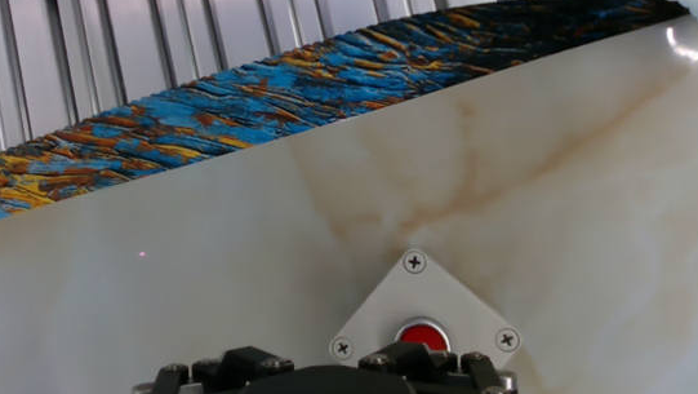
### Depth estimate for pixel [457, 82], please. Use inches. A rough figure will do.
16 in

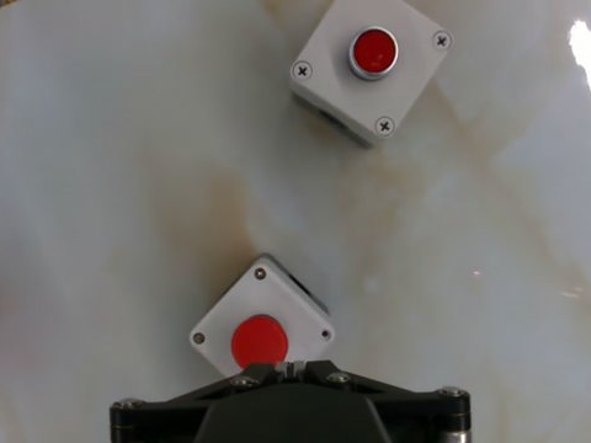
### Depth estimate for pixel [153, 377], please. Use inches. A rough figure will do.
17 in

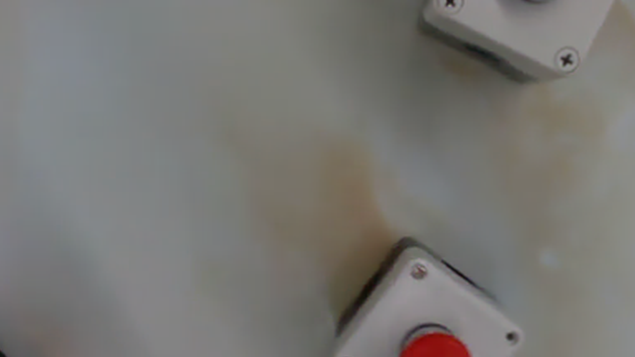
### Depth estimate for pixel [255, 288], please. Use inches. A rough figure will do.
17 in

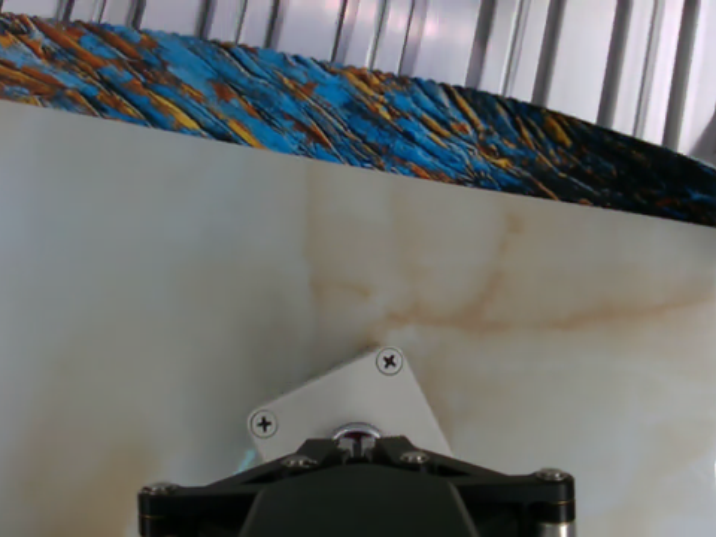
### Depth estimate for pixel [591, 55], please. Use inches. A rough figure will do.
16 in

